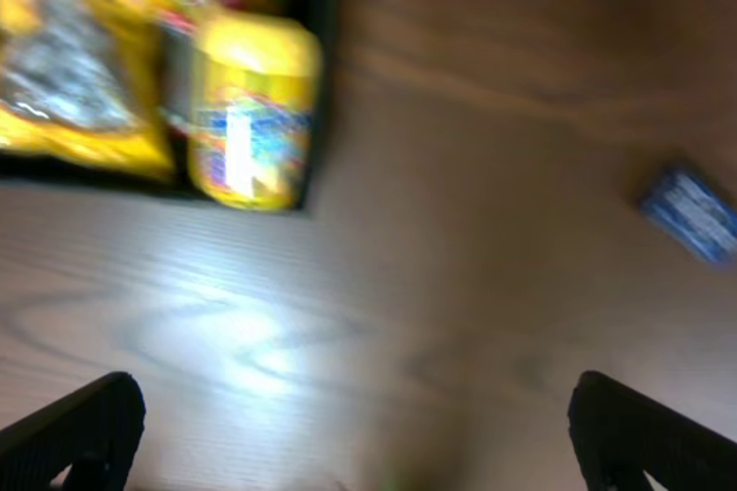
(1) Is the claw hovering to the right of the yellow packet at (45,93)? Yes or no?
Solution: Yes
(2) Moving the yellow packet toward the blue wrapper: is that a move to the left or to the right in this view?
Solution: Right
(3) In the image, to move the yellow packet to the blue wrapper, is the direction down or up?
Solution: Down
